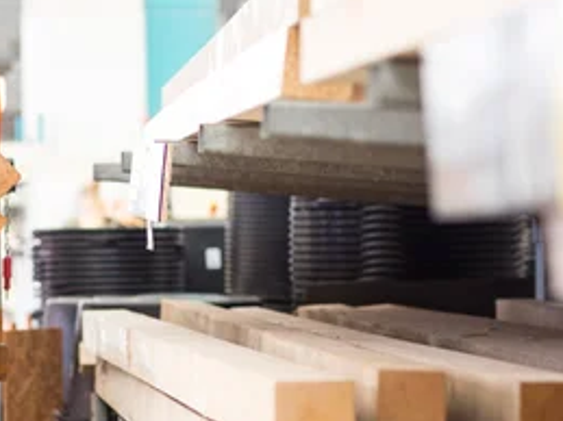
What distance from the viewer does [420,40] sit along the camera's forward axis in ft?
6.08

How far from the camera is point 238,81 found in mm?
3142

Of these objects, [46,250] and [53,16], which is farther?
[53,16]

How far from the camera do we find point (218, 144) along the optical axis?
4.02m

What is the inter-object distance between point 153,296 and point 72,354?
2.07 ft

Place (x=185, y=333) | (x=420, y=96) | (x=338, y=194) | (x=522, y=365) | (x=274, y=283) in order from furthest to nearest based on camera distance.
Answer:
1. (x=274, y=283)
2. (x=338, y=194)
3. (x=185, y=333)
4. (x=522, y=365)
5. (x=420, y=96)

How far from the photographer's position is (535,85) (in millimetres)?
1499

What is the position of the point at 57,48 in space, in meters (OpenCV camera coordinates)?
(-1.67, -1.21, 13.41)

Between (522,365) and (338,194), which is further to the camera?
(338,194)

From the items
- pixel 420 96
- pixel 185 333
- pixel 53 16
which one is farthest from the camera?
pixel 53 16

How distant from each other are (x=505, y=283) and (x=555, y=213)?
571cm

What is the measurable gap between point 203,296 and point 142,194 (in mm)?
2949

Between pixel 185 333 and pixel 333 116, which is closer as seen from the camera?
pixel 333 116

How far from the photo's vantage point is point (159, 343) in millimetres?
4470

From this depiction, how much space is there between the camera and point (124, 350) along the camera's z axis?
207 inches

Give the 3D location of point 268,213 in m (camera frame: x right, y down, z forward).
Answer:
(-0.06, 0.01, 7.92)

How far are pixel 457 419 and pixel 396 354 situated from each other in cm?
39

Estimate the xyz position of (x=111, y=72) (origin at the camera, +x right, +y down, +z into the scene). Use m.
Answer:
(-1.27, -1.04, 13.50)

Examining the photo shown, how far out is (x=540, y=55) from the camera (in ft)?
4.95

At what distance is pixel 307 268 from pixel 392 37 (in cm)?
532

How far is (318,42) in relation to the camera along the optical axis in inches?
97.0

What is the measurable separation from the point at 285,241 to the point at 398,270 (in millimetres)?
803

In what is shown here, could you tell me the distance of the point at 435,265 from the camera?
24.1 feet
